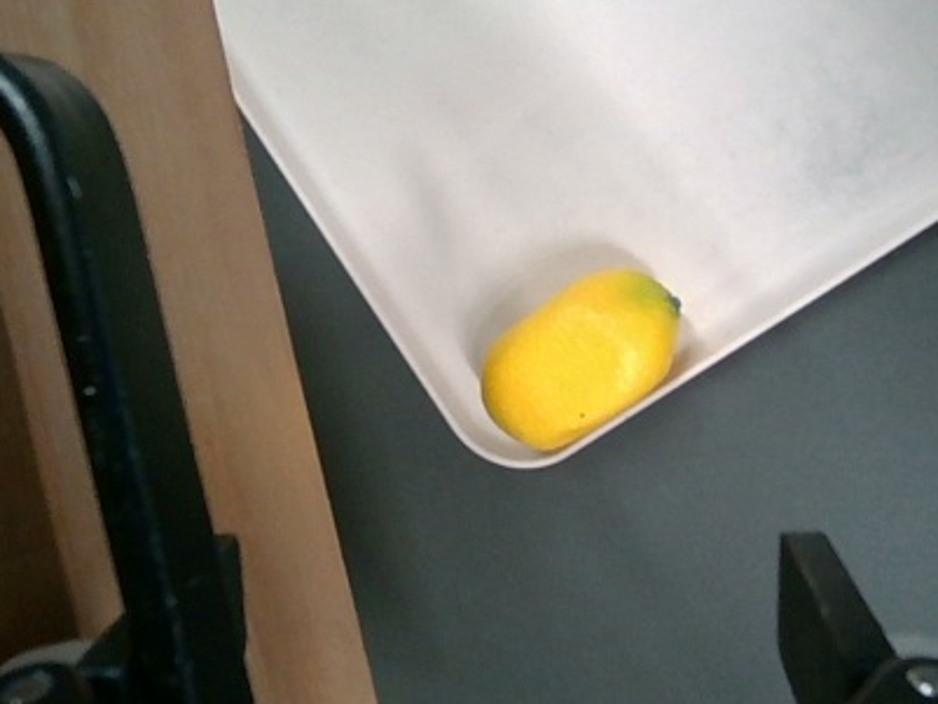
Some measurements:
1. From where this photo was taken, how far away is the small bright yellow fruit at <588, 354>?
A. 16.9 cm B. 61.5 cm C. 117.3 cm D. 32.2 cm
D. 32.2 cm
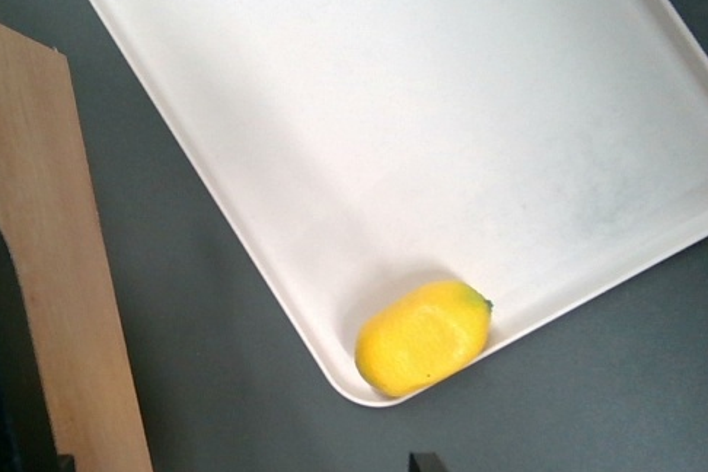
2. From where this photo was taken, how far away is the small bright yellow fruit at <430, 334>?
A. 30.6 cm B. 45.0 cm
A. 30.6 cm
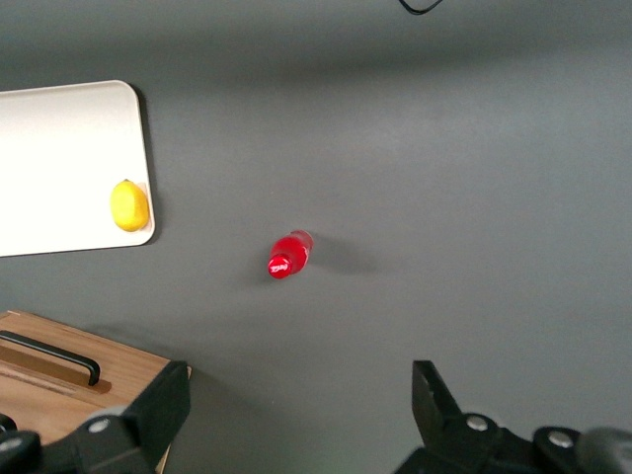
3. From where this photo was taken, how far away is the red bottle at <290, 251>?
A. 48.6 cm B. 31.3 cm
A. 48.6 cm
